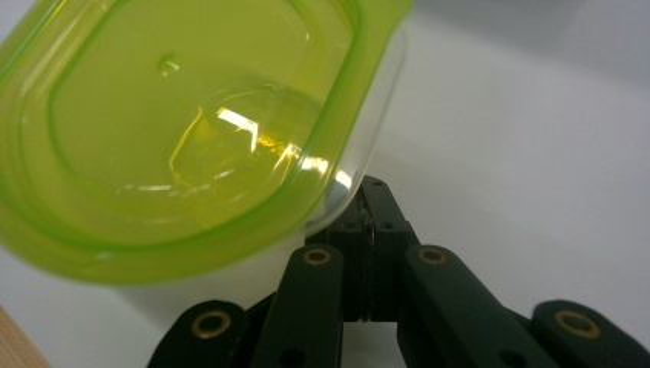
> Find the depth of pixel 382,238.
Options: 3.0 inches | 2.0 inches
3.0 inches
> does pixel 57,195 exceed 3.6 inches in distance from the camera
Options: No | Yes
Yes
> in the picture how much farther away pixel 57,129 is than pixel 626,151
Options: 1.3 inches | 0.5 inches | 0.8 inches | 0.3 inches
1.3 inches
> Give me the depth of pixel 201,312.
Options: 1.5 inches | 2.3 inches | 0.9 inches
2.3 inches
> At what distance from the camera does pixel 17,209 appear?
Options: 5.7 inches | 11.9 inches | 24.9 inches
5.7 inches
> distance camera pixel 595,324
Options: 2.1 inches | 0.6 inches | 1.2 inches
2.1 inches
